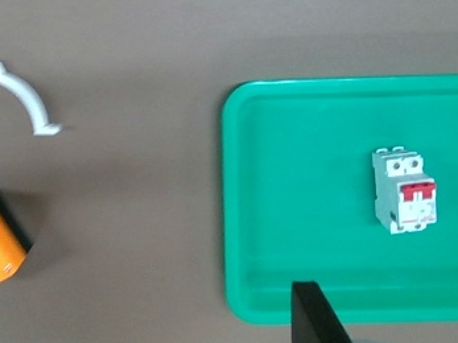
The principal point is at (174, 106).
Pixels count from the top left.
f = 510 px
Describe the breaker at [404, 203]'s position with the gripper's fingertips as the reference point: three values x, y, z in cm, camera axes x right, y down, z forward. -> (22.7, 3.2, 31.5)
